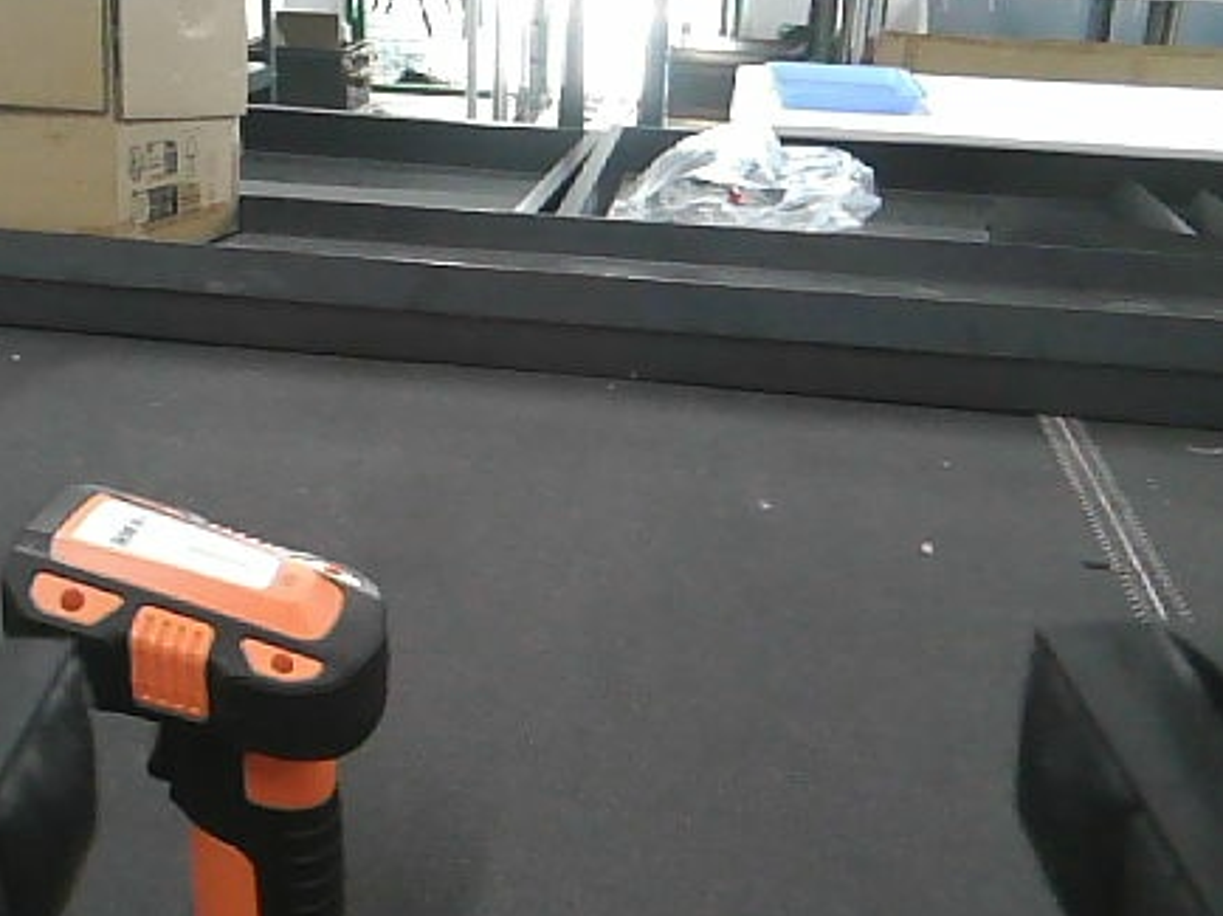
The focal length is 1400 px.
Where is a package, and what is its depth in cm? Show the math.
Position in the image: (736, 178)
Edge pixels: (646, 170), (871, 185)
Apparent span = √((871 - 646)² + (185 - 170)²) = 225 px
Physical span ≈ 27.3 cm
Distance from the camera = focal length × physical span / apparent span = 1400 × 27.3 / 225 = 169.9 cm
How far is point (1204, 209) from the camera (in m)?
1.797
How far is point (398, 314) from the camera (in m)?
1.006
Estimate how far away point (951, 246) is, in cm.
118.1
